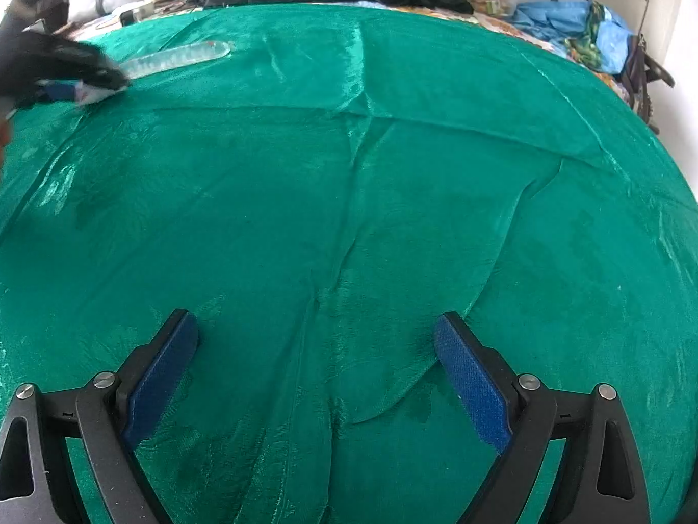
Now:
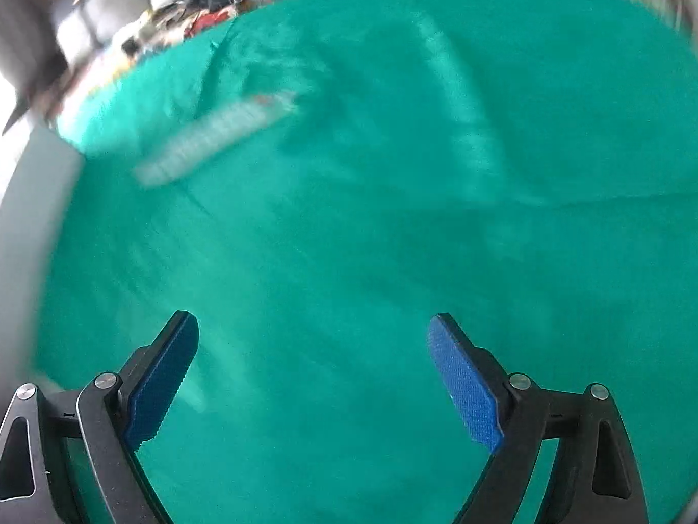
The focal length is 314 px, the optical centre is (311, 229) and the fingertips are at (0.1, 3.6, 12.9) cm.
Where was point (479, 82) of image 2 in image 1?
[378, 62]
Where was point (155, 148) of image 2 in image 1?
[118, 67]
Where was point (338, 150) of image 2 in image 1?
[253, 79]
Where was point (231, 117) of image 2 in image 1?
[184, 54]
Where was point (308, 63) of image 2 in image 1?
[257, 36]
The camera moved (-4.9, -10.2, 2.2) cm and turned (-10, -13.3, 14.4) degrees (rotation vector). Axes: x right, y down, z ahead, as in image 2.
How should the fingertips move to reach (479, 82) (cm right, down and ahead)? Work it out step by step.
In image 1: (378, 62)
Lens distortion: large, but it mostly cancels out here
Without the rotation = (378, 62) rotated by (10, 13.3, -14.4) degrees = (411, -56)
Parallax in y = -56 - 82 = -138 px
Pixels from centre = -56 - 229 = -285 px
Depth = (focal length × move down - pixels from centre × move ahead) / parallax = (314 × (-10.2) - (-285) × 2.2) / (-138) = (-3202.8 - (-627)) / (-138) = -2575.8 / (-138) = 18.7 cm
Right of the camera ≈ 12.3 cm
Down from the camera ≈ -10.7 cm
From the fingertips = (right, down, depth) - fingertips = (12.3, -10.7, 18.7) - (0.1, 3.6, 12.9) = (12.2, -14.3, 5.8) cm
Between the fingers? no
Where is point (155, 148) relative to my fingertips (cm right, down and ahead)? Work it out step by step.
In image 1: (118, 67)
Lens distortion: too large to triangulate
Estimated depth ≈ 27.2 cm
Right of the camera ≈ -15.2 cm
Down from the camera ≈ -7.8 cm
From the fingertips = (right, down, depth) - fingertips = (-15.2, -7.8, 27.2) - (0.1, 3.6, 12.9) = (-15.3, -11.4, 14.3) cm
Between the fingers? no
